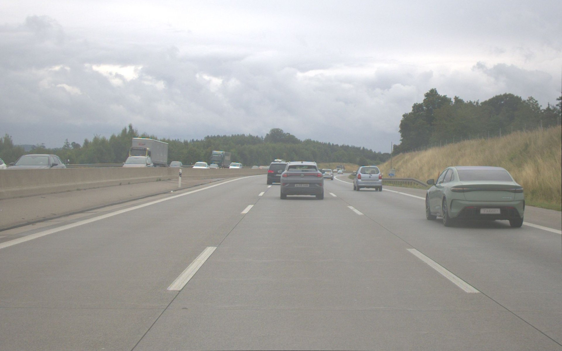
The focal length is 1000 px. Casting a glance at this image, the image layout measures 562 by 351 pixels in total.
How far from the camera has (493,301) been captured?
36.1ft

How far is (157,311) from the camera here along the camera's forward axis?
397 inches

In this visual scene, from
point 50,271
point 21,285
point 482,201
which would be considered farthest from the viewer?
point 482,201

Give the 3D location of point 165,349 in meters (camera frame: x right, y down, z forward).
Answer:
(-0.92, 1.43, 8.13)

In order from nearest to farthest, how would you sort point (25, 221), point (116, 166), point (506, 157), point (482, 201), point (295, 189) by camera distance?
point (482, 201) < point (25, 221) < point (295, 189) < point (116, 166) < point (506, 157)

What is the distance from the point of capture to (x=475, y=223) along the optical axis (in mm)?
22684

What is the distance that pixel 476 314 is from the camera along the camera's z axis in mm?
10054

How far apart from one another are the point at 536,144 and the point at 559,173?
18.9 m

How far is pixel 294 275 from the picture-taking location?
1343cm

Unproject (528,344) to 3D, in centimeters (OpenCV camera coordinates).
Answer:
(212, 145, 852)

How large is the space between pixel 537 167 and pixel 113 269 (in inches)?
1816

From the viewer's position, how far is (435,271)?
1396 cm

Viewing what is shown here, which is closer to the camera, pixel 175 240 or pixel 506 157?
pixel 175 240

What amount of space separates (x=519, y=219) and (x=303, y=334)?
14.1 metres

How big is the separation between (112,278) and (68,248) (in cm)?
444

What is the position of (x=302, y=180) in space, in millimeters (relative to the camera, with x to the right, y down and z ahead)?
(932, 354, 40098)

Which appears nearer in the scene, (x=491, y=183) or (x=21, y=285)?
(x=21, y=285)

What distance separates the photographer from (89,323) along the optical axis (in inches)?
369

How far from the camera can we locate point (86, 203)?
3253 cm

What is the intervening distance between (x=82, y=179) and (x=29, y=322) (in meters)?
31.0

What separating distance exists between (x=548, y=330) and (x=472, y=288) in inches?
122

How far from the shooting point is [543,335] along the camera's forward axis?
8824 mm

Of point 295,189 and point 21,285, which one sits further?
point 295,189
